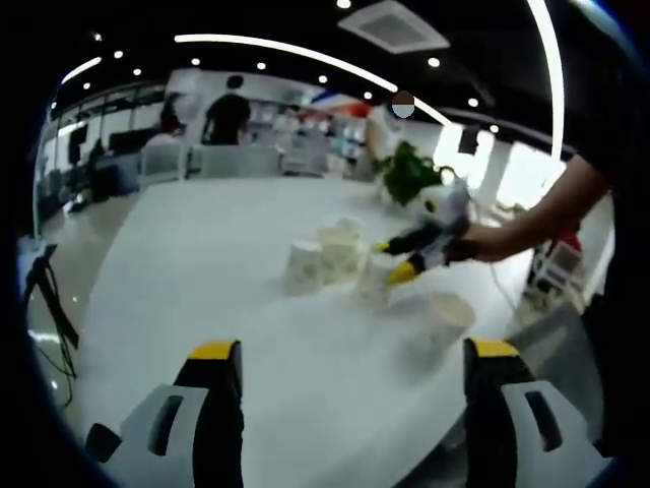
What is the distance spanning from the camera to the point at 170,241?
384mm

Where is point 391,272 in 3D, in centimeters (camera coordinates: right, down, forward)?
(6.7, 3.5, 32.5)

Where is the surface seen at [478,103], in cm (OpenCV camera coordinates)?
(266.8, -298.9, 303.7)

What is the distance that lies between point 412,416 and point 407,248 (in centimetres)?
27.5

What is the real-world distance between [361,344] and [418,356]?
0.300ft

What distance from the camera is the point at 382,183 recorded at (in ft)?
3.128

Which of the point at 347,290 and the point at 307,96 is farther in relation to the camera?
the point at 307,96

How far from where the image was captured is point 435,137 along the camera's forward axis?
4696 millimetres

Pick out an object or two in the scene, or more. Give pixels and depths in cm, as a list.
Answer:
- table (183,305): 25.8 cm

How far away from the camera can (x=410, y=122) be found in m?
5.083

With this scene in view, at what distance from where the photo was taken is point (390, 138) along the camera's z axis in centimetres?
152.2

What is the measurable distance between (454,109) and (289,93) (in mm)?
3743

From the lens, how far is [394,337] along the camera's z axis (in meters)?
0.315

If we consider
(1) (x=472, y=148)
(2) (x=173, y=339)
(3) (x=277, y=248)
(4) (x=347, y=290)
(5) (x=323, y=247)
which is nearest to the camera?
(2) (x=173, y=339)

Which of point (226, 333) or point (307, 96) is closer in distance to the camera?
point (226, 333)

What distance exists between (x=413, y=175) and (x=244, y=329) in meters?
0.753

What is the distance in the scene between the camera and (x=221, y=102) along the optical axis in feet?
5.460

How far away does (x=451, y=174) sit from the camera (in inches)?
31.89
